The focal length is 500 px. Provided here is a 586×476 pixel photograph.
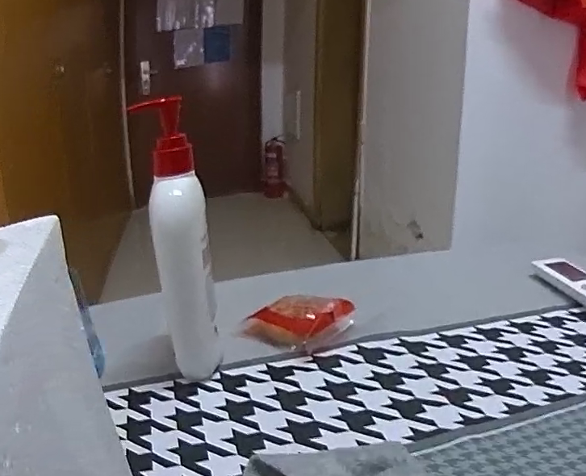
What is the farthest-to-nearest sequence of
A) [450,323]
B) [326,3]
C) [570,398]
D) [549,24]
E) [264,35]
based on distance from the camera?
[264,35] > [326,3] > [549,24] > [450,323] > [570,398]

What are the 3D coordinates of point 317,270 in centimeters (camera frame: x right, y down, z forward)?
(2.6, 3.5, 52.9)

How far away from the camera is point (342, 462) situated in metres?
0.241

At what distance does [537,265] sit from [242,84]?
3.481 m

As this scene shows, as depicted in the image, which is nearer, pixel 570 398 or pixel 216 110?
pixel 570 398

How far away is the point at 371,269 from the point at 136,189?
11.475 ft

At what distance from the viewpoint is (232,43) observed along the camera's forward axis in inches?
140.29

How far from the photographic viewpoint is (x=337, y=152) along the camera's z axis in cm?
281.1

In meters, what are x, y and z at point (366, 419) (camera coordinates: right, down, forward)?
(0.045, 0.115, 0.299)

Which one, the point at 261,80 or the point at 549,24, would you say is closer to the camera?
the point at 549,24

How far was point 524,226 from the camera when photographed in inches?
56.96

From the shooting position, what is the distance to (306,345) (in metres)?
0.375

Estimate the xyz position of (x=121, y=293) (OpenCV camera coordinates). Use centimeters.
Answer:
(-84.5, 23.4, 233.2)

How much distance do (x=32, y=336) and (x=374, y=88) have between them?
1.940m

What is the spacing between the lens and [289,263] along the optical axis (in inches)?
99.77

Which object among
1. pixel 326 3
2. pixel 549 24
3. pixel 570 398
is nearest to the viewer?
pixel 570 398

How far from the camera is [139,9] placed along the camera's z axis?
10.927ft

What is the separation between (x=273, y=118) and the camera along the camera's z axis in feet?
12.481

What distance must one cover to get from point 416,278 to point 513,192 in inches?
41.93

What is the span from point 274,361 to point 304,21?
2989 millimetres

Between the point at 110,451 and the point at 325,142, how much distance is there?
2691mm

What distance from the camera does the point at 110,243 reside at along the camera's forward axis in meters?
2.739

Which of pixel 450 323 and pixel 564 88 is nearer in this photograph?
pixel 450 323
